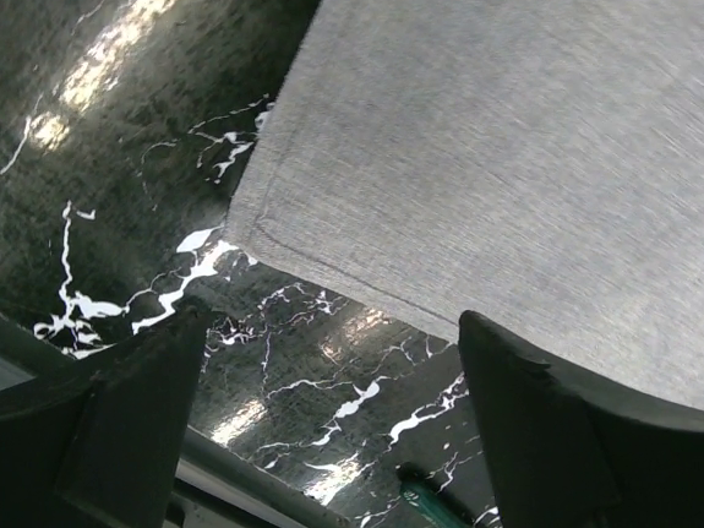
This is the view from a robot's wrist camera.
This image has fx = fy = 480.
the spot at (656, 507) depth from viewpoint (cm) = 6.2
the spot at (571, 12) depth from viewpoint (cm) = 16.0
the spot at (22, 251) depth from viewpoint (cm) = 18.0
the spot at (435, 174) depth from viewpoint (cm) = 18.3
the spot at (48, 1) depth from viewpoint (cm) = 14.1
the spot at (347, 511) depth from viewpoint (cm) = 28.5
